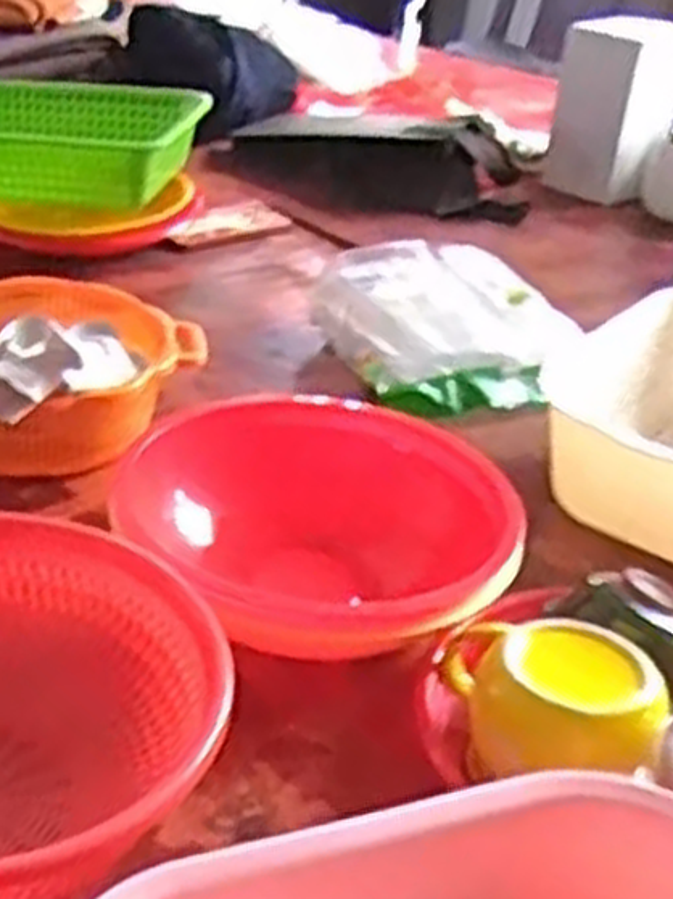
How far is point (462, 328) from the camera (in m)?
1.07
